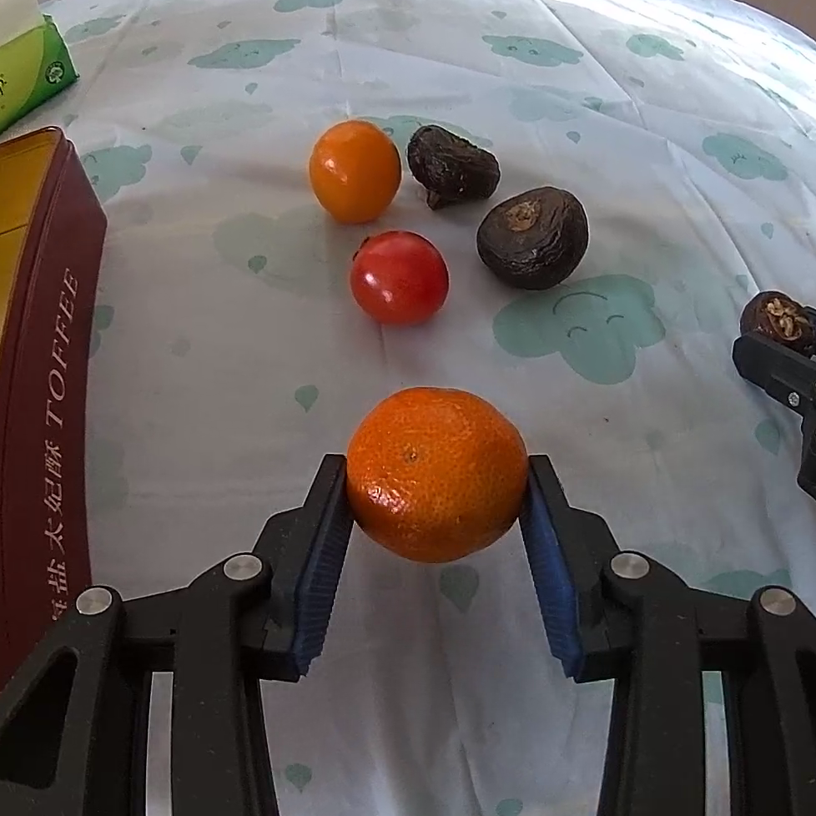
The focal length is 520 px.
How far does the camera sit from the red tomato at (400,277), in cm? It's roughly 15.6 cm from the lens.
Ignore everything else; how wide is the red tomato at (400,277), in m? Looks like 0.031 m.
